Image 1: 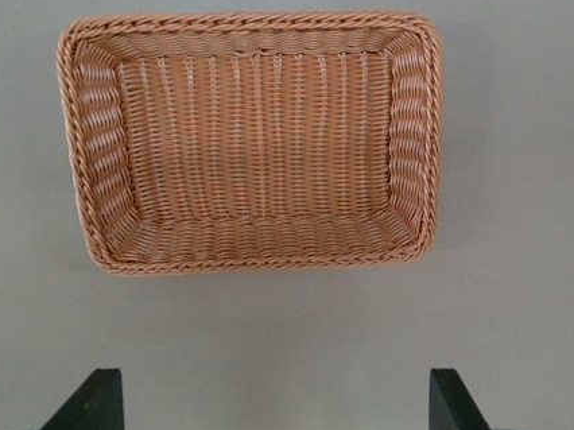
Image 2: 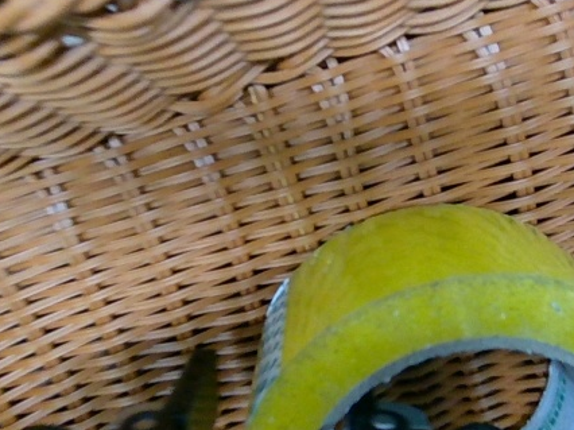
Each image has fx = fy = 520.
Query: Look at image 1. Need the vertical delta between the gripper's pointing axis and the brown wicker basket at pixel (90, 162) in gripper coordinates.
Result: up by 2.1 inches
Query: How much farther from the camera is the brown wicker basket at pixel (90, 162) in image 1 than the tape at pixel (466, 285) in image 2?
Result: 15.0 inches
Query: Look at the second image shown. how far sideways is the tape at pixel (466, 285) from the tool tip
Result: right by 1.7 inches
